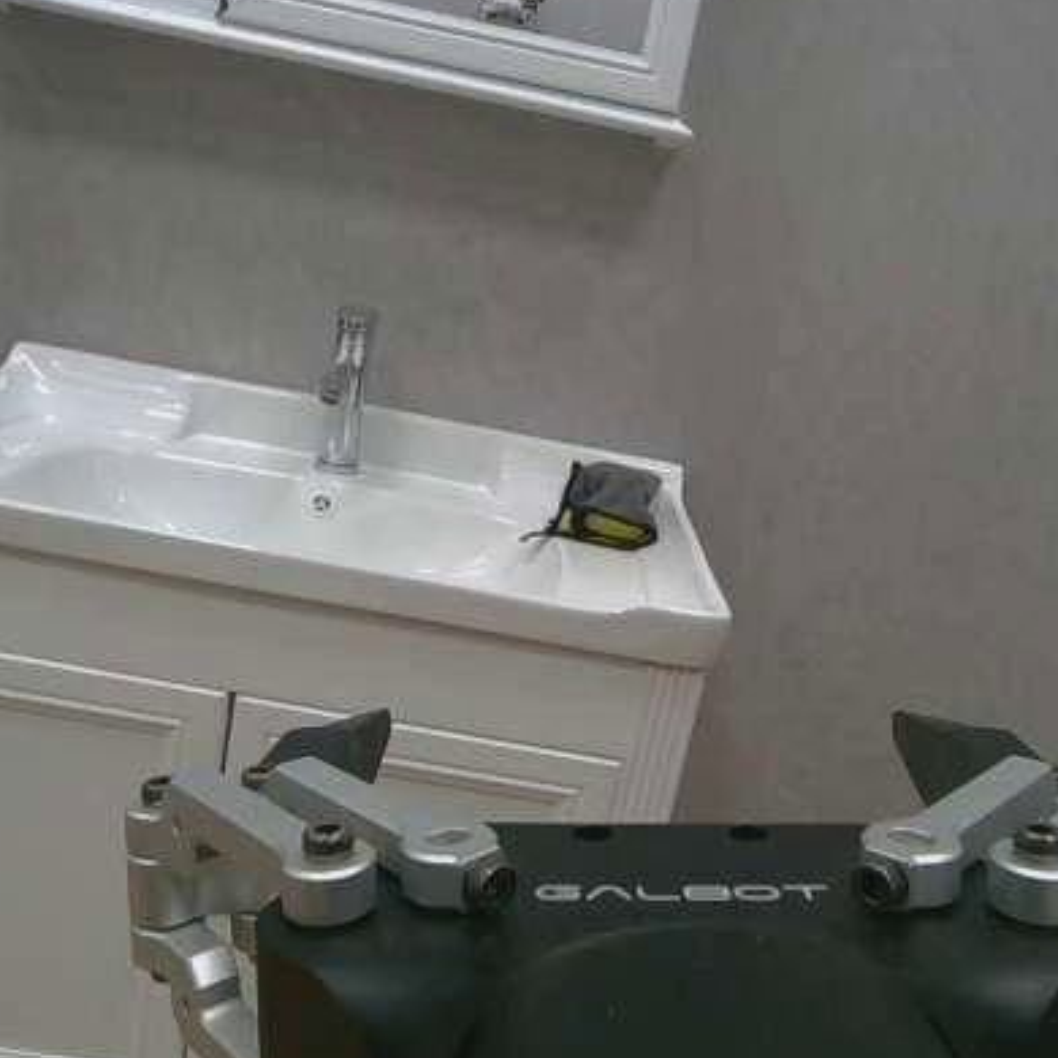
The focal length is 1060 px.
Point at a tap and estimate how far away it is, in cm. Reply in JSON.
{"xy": [343, 383], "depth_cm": 118.2}
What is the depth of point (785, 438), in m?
1.309
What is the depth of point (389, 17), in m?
1.069
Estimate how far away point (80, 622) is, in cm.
84.8
